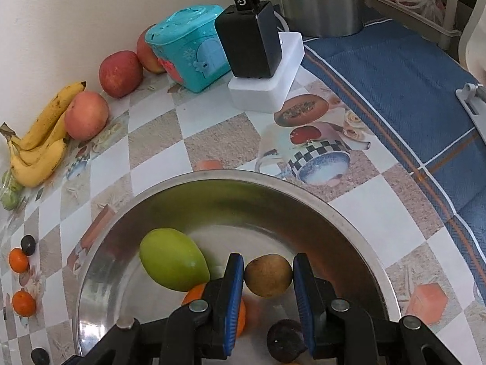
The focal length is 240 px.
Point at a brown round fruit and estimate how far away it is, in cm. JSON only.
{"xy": [267, 275], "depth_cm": 11.5}
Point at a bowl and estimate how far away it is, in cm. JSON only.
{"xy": [345, 222], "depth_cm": 12.9}
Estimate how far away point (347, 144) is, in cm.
18.7
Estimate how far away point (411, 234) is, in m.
0.146
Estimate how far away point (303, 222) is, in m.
0.145
